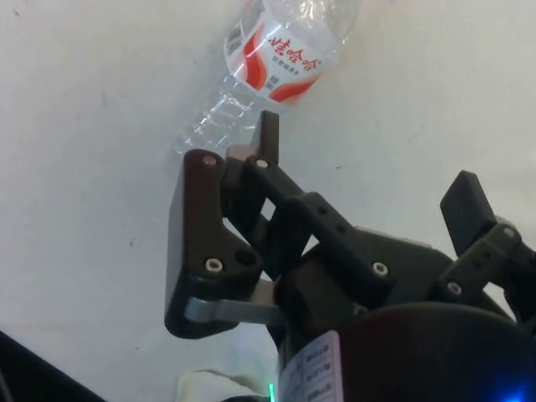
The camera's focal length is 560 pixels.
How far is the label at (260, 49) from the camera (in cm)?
37.7
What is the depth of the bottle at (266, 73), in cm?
37.3
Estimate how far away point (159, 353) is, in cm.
74.3
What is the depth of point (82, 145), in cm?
47.8
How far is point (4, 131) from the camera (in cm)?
46.2
